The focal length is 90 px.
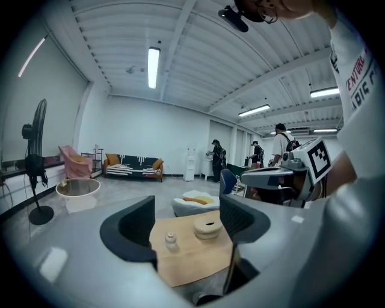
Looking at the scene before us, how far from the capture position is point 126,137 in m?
2.71

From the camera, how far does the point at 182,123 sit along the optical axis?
3.47m

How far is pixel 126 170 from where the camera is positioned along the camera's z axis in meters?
2.19

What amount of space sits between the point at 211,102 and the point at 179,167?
2.82m

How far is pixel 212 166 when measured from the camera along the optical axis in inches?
134.11

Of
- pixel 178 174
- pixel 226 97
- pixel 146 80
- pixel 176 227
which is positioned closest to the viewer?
pixel 176 227

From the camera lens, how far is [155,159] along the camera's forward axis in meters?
3.11

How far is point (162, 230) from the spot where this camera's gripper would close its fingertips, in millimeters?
678

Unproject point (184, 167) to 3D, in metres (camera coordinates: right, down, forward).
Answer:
(-0.235, 0.572, 3.494)

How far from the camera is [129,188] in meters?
1.89

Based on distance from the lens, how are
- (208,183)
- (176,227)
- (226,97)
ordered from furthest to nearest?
(208,183)
(226,97)
(176,227)

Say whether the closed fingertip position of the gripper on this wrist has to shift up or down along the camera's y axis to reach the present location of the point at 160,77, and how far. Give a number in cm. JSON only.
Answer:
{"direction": "up", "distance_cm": 211.1}

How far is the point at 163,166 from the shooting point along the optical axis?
3.27 m

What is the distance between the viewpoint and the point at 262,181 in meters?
0.14

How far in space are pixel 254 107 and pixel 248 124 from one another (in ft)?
7.19

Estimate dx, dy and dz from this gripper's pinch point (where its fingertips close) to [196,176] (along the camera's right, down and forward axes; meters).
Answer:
(0.243, 0.965, 3.604)

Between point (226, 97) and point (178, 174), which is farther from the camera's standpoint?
point (178, 174)

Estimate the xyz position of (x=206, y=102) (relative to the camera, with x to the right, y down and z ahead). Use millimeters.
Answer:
(623, -1937, 3193)

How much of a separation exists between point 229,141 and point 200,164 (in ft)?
7.15

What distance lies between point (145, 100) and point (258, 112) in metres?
4.41

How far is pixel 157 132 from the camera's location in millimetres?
3127

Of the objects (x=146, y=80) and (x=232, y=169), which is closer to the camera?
(x=146, y=80)

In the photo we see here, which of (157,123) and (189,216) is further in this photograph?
(157,123)

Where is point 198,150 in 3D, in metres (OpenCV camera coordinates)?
(0.326, -0.093, 3.770)

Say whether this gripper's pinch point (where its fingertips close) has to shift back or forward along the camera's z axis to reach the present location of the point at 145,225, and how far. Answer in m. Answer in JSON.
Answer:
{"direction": "back", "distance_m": 0.052}

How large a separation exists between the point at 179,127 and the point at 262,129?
16.344 feet

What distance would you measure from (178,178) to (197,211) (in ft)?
7.81
